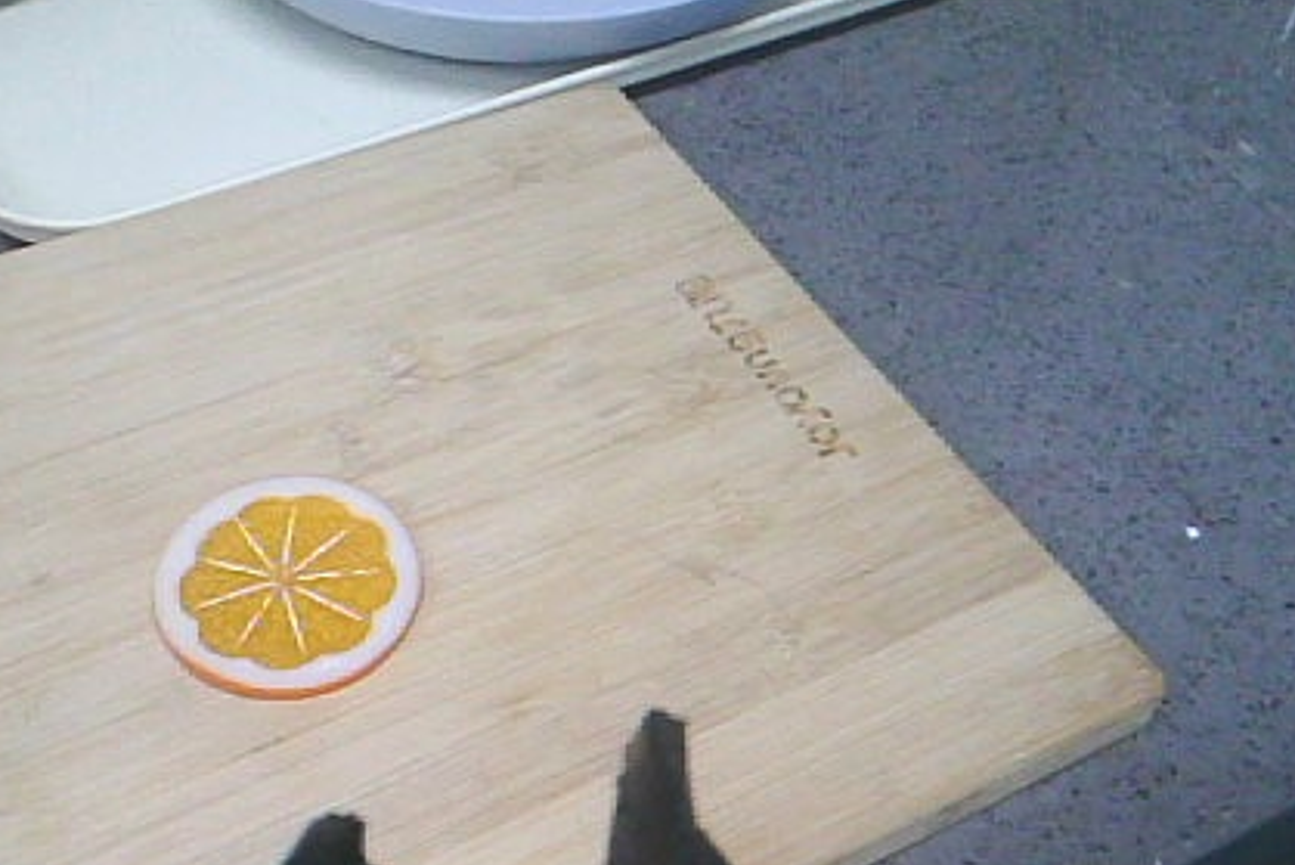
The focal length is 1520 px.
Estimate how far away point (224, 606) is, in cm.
32.6
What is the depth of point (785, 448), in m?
0.36
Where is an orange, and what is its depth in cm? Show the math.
Location: (286, 587)
Opposite edges: (156, 587), (419, 587)
Size in pixels = 419 − 156 = 263 px
True size ≈ 5.7 cm
Distance from the camera = focal length × true size ÷ size in pixels = 1520 × 5.7 ÷ 263 = 32.9 cm
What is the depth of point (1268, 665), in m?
0.34
